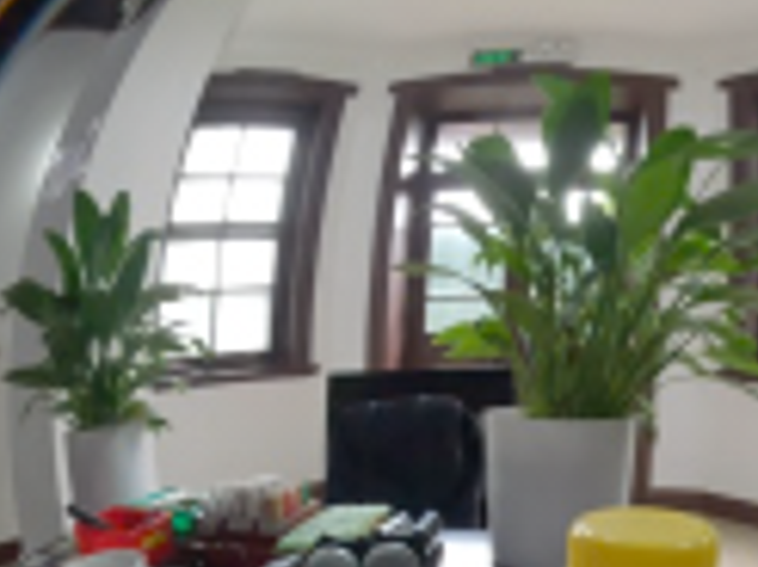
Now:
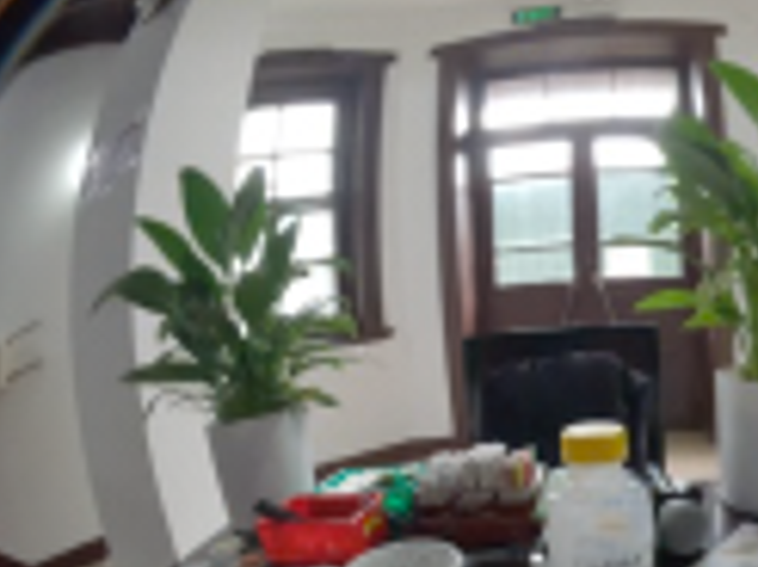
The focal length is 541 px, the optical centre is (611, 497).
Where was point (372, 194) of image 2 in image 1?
[315, 226]
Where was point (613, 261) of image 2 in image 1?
hidden
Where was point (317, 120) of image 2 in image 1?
[275, 145]
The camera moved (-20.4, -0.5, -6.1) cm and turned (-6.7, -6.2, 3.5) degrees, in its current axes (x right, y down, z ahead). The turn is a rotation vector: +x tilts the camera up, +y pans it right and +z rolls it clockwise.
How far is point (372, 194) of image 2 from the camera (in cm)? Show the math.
In image 1: (315, 226)
Lens distortion: too large to triangulate
Depth by eye: about 285.4 cm
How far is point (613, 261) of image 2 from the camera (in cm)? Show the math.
In image 1: hidden, so can't triangulate
Depth by eye: about 344.7 cm
